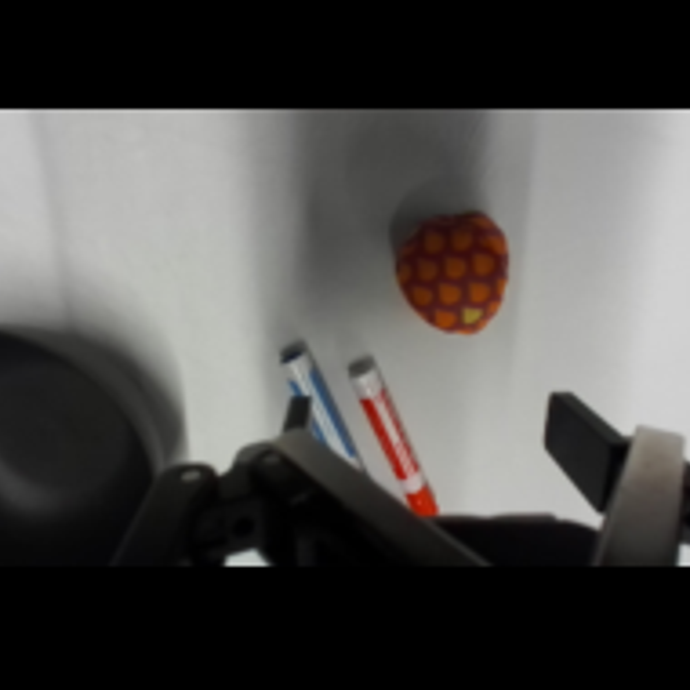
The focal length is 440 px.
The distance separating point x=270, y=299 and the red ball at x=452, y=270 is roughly 11.3 cm.
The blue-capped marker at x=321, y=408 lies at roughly 27.7 cm from the camera.
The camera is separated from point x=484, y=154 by 25.5 cm.
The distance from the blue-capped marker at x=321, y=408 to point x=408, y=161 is 15.7 cm.
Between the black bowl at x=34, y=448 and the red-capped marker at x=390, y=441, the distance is 23.4 cm.
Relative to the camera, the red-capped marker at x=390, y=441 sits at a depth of 28.5 cm.
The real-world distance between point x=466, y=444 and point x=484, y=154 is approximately 18.6 cm.
